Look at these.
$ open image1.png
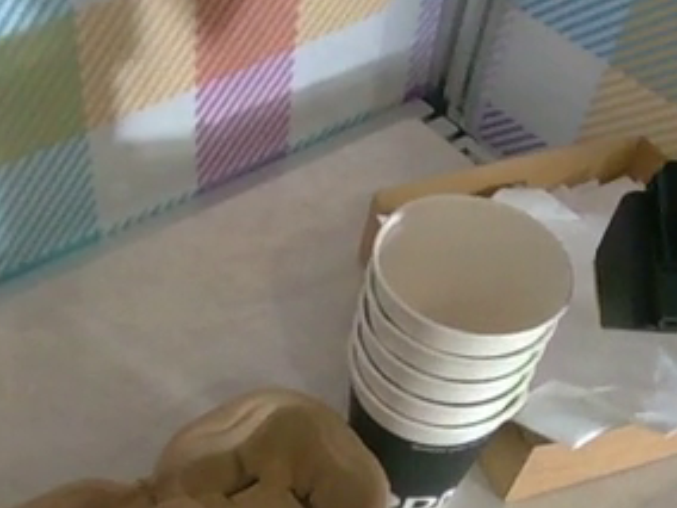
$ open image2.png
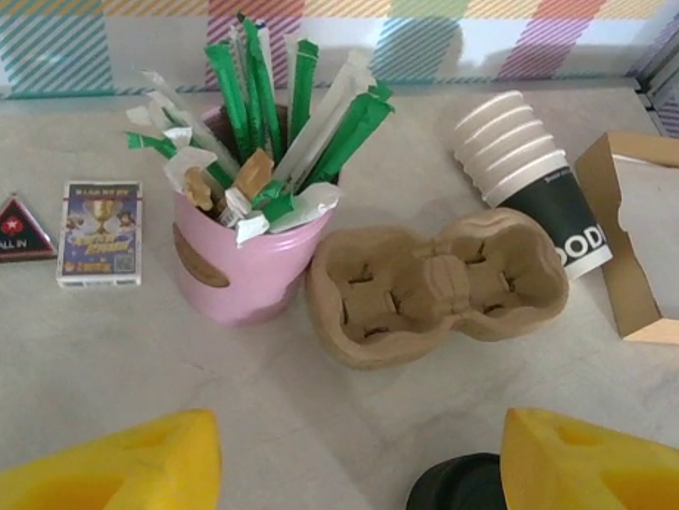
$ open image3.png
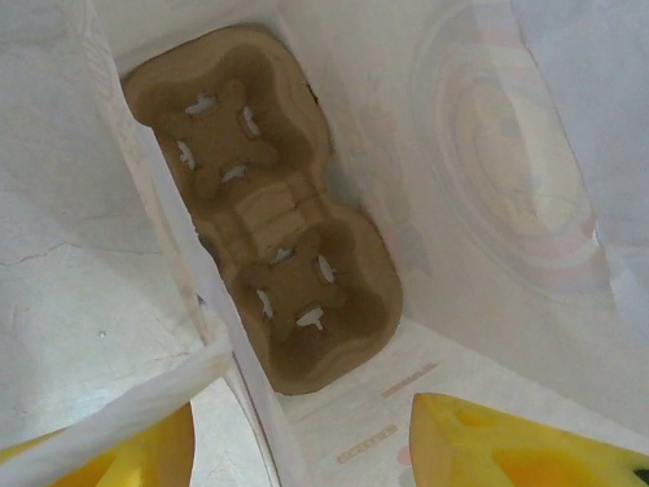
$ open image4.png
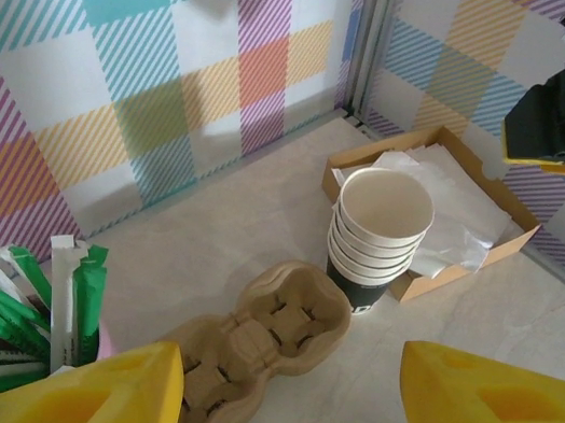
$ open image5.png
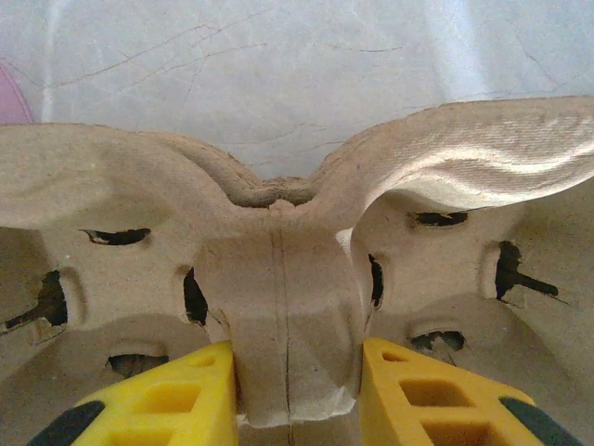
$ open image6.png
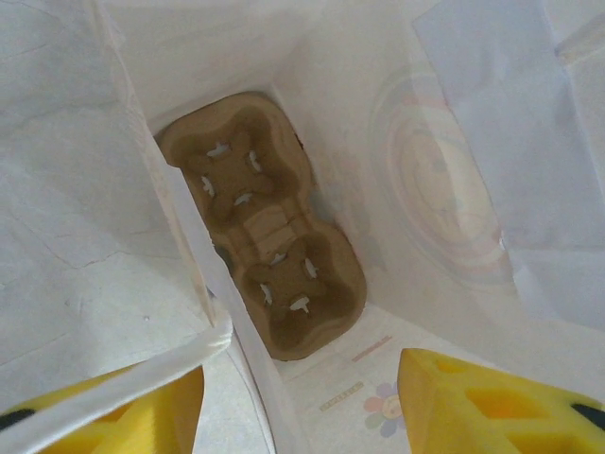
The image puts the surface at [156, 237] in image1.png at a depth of 67.0 centimetres.
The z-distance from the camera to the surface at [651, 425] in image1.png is 49.1 centimetres.
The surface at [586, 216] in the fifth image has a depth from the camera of 10.1 centimetres.
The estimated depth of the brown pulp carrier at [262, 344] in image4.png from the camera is 40.8 centimetres.
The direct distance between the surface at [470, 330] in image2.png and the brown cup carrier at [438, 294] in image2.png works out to 4.3 centimetres.
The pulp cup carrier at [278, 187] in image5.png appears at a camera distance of 8.4 centimetres.
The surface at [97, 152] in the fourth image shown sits 49.6 centimetres from the camera.
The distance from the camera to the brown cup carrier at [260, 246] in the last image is 32.4 centimetres.
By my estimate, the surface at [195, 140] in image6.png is 28.9 centimetres from the camera.
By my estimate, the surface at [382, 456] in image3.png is 38.0 centimetres from the camera.
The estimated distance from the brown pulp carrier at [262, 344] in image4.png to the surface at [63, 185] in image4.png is 29.7 centimetres.
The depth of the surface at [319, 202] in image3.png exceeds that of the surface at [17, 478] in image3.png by 25.6 centimetres.
